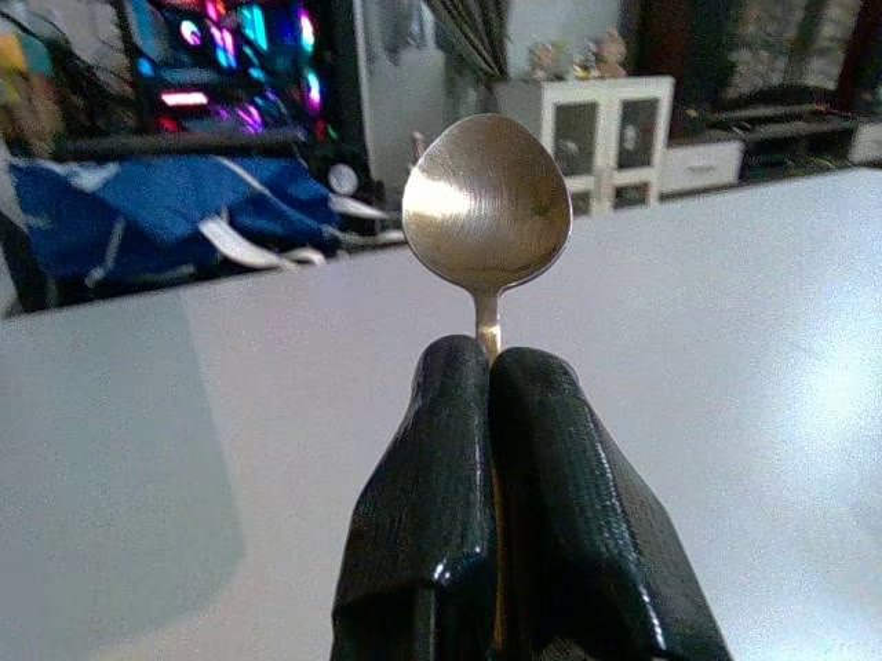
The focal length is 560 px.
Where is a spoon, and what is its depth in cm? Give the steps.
Location: (488, 216)
Edges: (433, 270), (562, 179)
Size in the image = √((562 − 433)² + (270 − 179)²) = 158 px
Actual size ≈ 3.9 cm
Distance from the camera = focal length × actual size ÷ size in the image = 560 × 3.9 ÷ 158 = 13.8 cm
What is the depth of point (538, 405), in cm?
7.6
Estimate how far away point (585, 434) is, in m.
0.070
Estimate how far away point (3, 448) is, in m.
0.334
